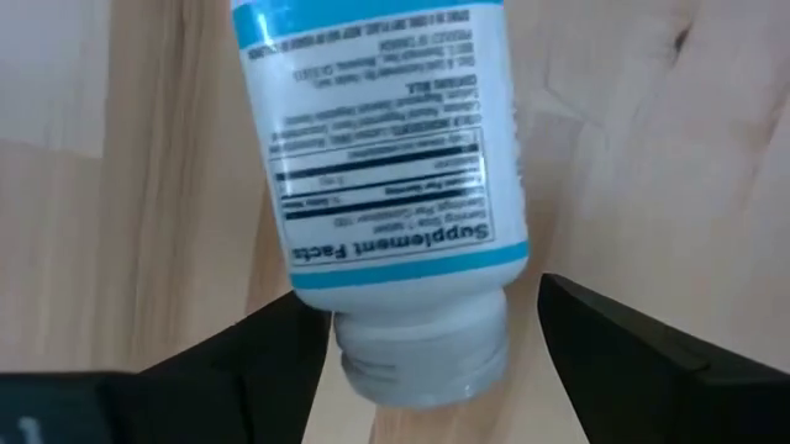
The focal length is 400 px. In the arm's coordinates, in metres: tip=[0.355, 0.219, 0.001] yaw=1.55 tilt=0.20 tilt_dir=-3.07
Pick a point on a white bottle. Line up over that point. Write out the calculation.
White bottle: at (379, 86)
Where the gripper would land: (438, 293)
Offset right in the image ~ -0.013 m
Offset up in the image ~ 0.048 m
Image right, in the arm's axes = (cos(yaw), sin(yaw)) = (cos(1.55), sin(1.55)) = (0.021, 1.000)
Image up, in the arm's axes = (-sin(yaw), cos(yaw)) = (-1.000, 0.021)
Move = offset right * image right + offset up * image up = -0.013 * (0.021, 1.000) + 0.048 * (-1.000, 0.021) = (-0.048, -0.012) m
Goal = tip + move = (0.355, 0.219) + (-0.048, -0.012) = (0.307, 0.207) m
Length of the move = sqrt((-0.048)**2 + (-0.012)**2) = 0.049 m
Lined up already (within 0.02 m)? 0.049 >= 0.02, so no
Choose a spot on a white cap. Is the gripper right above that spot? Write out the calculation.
White cap: at (426, 357)
Where the gripper would land: (438, 293)
Offset right in the image ~ -0.004 m
Offset up in the image ~ -0.001 m
Image right, in the arm's axes = (cos(yaw), sin(yaw)) = (cos(1.55), sin(1.55)) = (0.021, 1.000)
Image up, in the arm's axes = (-sin(yaw), cos(yaw)) = (-1.000, 0.021)
Move = offset right * image right + offset up * image up = -0.004 * (0.021, 1.000) + (-0.001) * (-1.000, 0.021) = (0.001, -0.004) m
Goal = tip + move = (0.355, 0.219) + (0.001, -0.004) = (0.356, 0.215) m
Length of the move = sqrt(0.001**2 + (-0.004)**2) = 0.004 m
Lined up (within 0.02 m)? 0.004 < 0.02, so yes
